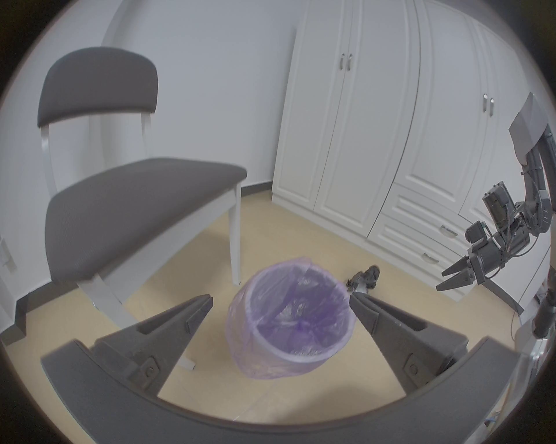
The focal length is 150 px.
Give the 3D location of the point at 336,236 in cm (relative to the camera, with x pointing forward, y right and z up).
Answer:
(96.1, 39.7, -9.2)

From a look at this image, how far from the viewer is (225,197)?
12.60 inches

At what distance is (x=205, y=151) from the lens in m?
0.846

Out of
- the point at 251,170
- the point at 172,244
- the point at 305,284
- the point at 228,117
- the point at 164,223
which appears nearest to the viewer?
the point at 164,223

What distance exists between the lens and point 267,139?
1.182 meters

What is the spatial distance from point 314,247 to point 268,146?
0.957m

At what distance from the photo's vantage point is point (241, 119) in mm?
917

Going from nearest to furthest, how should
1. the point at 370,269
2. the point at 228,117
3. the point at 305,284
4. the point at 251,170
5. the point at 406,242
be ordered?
the point at 305,284, the point at 370,269, the point at 406,242, the point at 228,117, the point at 251,170

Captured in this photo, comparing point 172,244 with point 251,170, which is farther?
point 251,170

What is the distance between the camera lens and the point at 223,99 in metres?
0.747

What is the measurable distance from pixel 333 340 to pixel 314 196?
874 mm

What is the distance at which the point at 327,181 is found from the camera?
89.8 cm

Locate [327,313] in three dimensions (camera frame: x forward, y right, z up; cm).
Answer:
(30.6, 11.8, -21.2)

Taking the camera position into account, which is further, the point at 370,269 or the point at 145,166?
the point at 370,269

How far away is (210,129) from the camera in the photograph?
79.8 centimetres

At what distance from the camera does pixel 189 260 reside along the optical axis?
611 millimetres

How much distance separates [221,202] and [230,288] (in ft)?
1.251

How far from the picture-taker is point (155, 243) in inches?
6.22

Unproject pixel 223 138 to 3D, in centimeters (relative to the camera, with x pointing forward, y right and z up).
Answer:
(89.5, -35.8, 57.3)

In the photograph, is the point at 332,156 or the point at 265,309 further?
the point at 332,156

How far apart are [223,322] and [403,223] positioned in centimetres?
95.3

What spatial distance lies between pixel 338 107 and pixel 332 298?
938mm

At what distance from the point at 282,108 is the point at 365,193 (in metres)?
1.018
